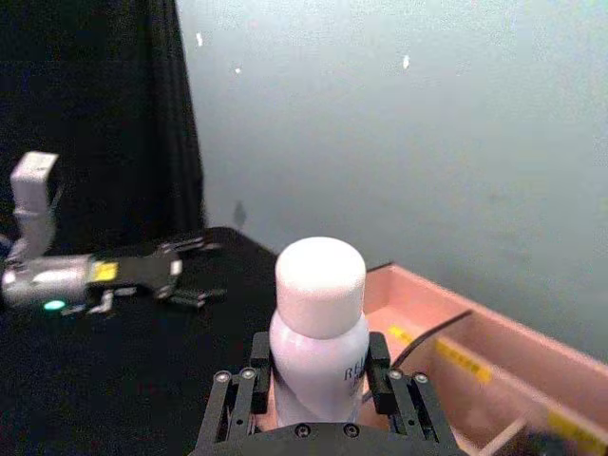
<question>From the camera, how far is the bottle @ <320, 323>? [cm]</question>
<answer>12.7 centimetres.</answer>
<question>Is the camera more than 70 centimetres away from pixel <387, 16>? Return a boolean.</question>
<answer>False</answer>
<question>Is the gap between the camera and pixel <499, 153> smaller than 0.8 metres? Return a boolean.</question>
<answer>True</answer>
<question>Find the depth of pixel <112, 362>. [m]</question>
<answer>0.487 metres.</answer>
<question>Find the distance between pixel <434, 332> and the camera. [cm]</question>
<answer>32.4 centimetres.</answer>
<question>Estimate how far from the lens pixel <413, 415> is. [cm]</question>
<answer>12.0 centimetres.</answer>
